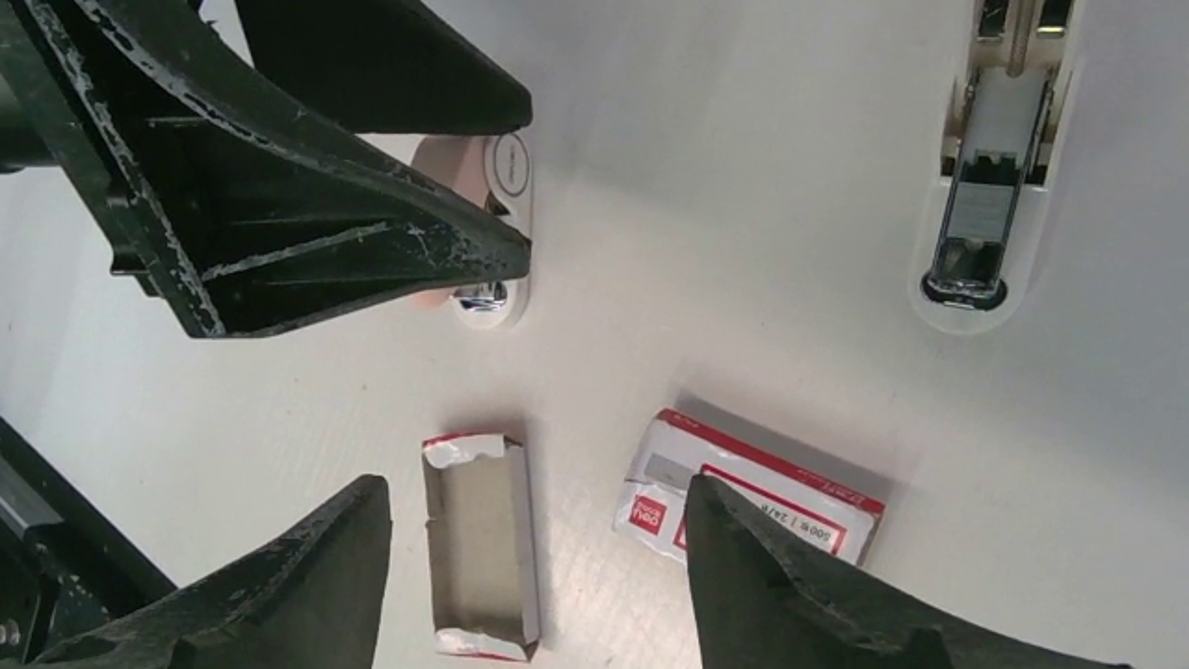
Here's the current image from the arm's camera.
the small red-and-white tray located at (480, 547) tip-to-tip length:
7.5 cm
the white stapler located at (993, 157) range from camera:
18.4 cm
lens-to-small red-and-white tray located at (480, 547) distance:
28.1 cm
